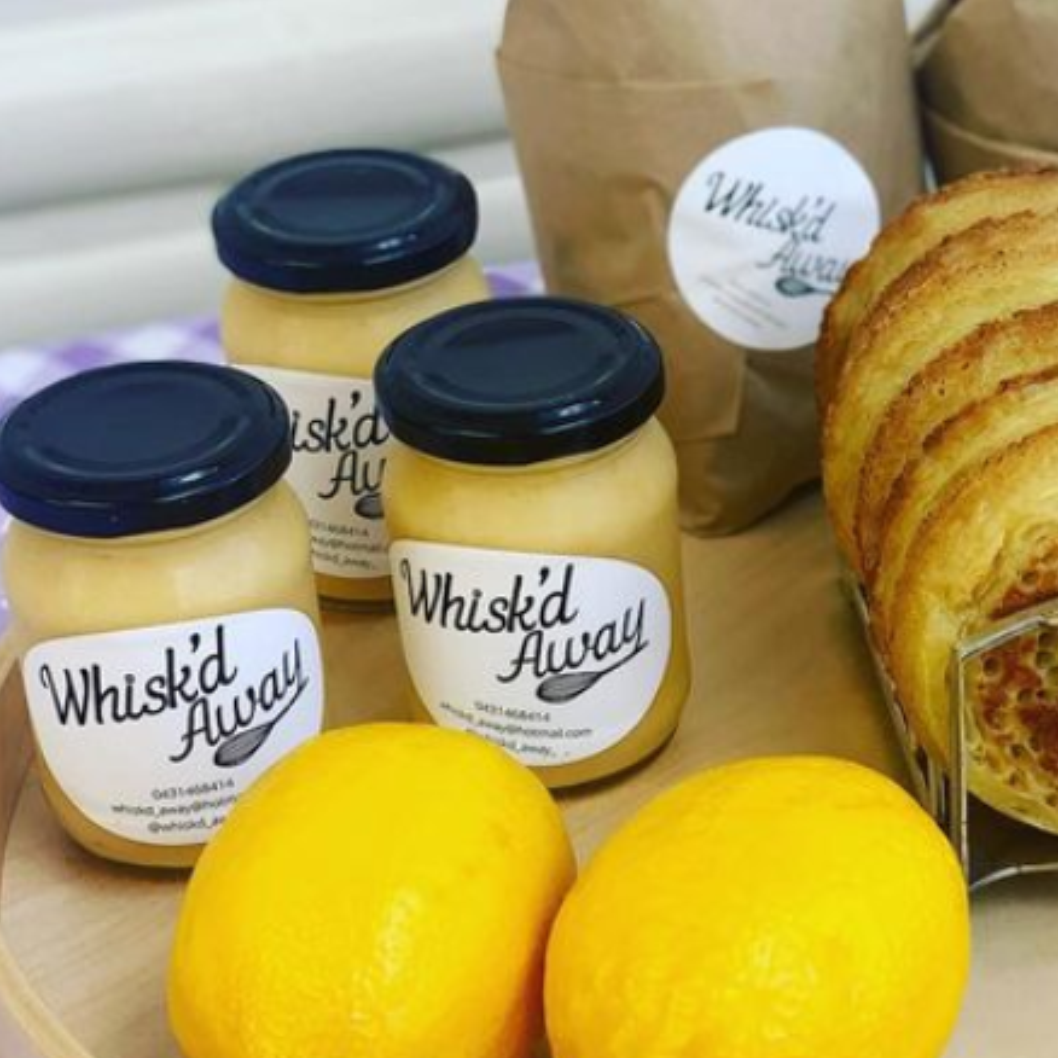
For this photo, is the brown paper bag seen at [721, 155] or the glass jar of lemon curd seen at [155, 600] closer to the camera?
The glass jar of lemon curd.
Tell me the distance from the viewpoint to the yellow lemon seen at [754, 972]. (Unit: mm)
626mm.
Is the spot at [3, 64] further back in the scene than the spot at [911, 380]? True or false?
True.
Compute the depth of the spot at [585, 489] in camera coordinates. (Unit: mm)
725mm.
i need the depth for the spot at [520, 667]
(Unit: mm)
736mm.
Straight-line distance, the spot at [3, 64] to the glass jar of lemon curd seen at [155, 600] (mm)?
351mm.
